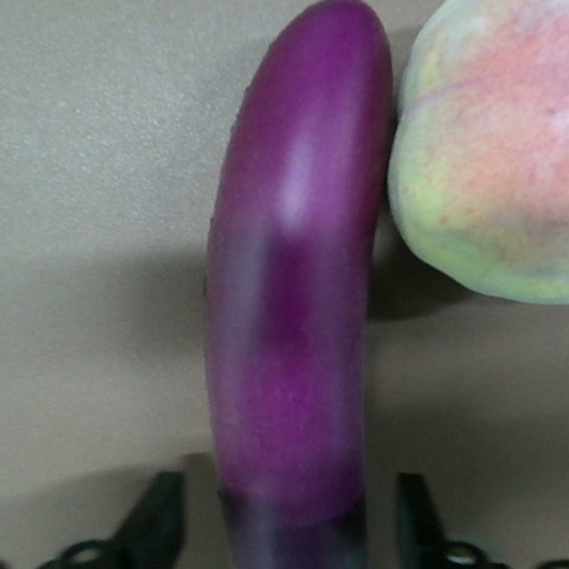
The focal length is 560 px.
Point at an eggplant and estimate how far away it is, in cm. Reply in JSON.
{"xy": [293, 298], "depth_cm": 12.5}
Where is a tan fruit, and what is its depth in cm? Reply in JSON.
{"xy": [568, 124], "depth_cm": 10.1}
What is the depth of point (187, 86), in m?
0.152
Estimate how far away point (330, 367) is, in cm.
13.2
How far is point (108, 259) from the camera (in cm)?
15.5
